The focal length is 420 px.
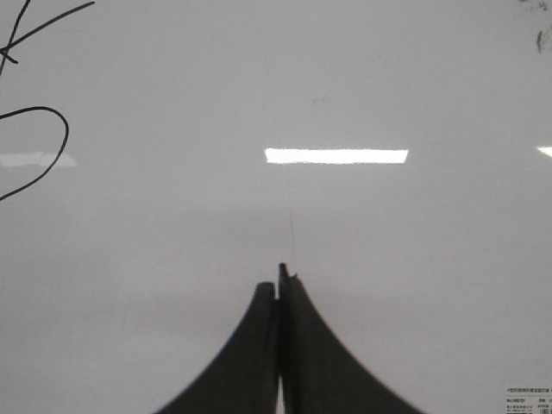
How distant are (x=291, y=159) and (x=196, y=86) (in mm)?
90

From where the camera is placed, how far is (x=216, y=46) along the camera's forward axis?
1.046ft

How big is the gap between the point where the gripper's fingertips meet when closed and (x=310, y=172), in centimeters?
20.8

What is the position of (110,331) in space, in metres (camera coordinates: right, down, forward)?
(-0.126, 0.104, 0.332)

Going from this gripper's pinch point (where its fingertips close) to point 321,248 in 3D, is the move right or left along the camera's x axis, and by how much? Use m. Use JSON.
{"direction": "right", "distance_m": 0.033}

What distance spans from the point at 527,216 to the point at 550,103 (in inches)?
3.23

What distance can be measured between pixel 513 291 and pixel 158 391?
0.278 m

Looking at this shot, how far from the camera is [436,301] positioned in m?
0.316

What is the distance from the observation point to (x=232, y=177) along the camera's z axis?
1.052ft

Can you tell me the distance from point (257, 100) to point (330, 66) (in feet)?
0.194

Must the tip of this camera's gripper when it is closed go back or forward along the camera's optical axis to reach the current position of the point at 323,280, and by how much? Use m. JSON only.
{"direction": "forward", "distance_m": 0.203}

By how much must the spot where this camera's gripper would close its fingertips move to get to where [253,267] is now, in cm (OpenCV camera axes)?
(-1.8, 2.2, 20.6)

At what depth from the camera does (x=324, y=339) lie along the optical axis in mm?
83

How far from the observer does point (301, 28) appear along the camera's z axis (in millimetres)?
314

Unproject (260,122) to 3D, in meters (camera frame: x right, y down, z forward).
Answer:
(-0.010, -0.056, 0.318)

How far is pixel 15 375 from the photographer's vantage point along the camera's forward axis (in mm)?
338

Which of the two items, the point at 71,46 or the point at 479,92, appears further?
the point at 71,46

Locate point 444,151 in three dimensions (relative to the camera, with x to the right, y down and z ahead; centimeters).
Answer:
(12.4, -3.3, 30.9)

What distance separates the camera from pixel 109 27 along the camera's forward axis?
1.064 ft

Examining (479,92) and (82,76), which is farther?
(82,76)

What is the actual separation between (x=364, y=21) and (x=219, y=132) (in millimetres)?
133

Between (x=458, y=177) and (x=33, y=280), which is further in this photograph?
(x=33, y=280)

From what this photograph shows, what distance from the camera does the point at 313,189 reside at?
1.040 feet

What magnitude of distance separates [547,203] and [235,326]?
9.65 inches

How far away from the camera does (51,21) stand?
0.327m
